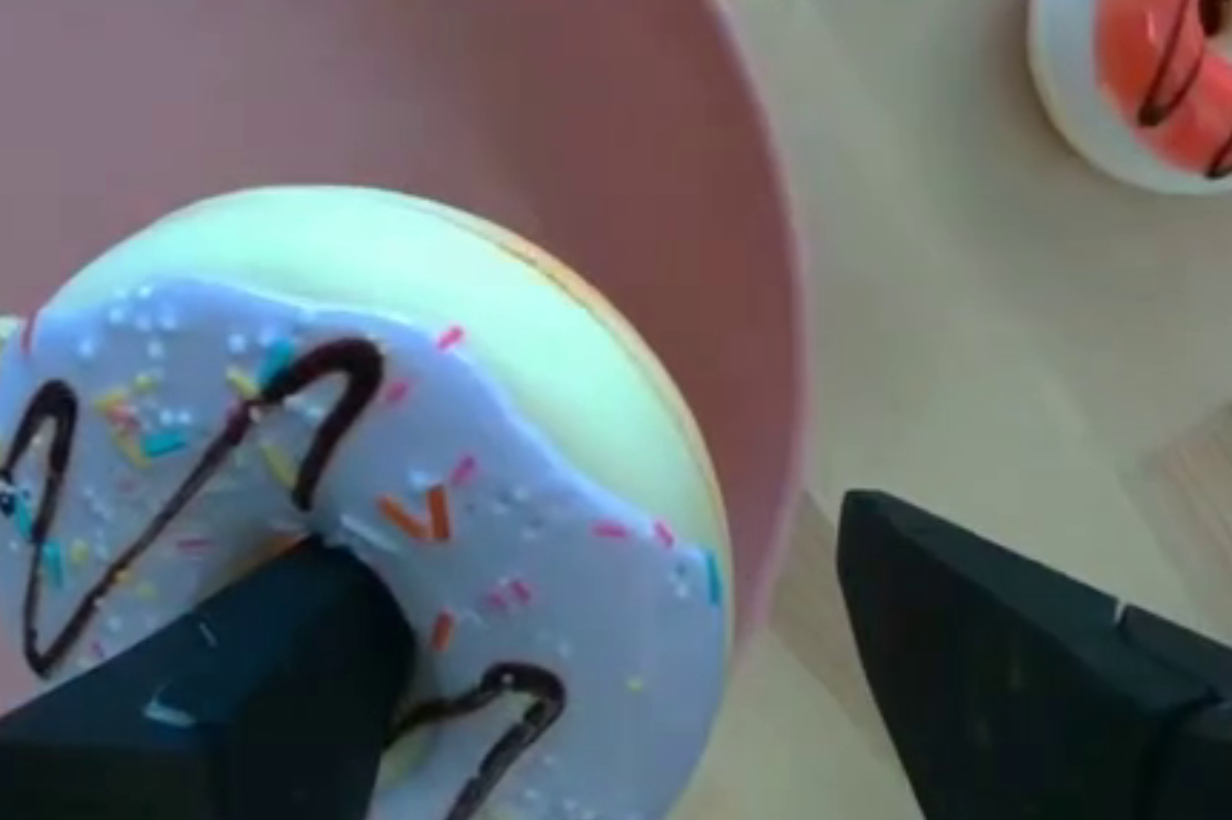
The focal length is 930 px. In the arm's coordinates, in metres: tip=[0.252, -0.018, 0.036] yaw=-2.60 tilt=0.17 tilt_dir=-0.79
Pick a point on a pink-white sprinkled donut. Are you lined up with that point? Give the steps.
Pink-white sprinkled donut: at (350, 532)
Spot straight below the gripper: (645, 547)
Offset right in the image ≈ -0.027 m
Offset up in the image ≈ 0.011 m
Image right, in the arm's axes = (cos(yaw), sin(yaw)) = (cos(-2.60), sin(-2.60)) = (-0.857, -0.516)
Image up, in the arm's axes = (-sin(yaw), cos(yaw)) = (0.516, -0.857)
Move = offset right × image right + offset up × image up = -0.027 × (-0.857, -0.516) + 0.011 × (0.516, -0.857) = (0.029, 0.005) m
New position = tip + move = (0.252, -0.018) + (0.029, 0.005) = (0.281, -0.013) m
Distance to move = √(0.029² + 0.005²) = 0.029 m
Lined up (within 0.02 m)? 0.029 ≥ 0.02, so no
